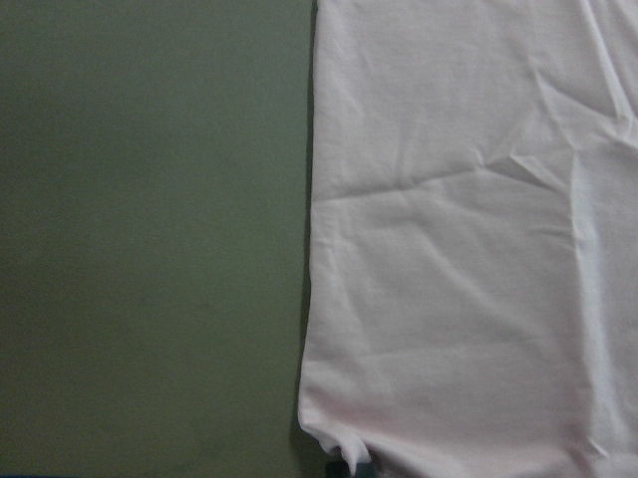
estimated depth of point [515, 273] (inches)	7
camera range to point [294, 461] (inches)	6
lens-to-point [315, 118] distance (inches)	7
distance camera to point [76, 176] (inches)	7
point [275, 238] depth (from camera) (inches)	7
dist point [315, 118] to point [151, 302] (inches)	4
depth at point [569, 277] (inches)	7
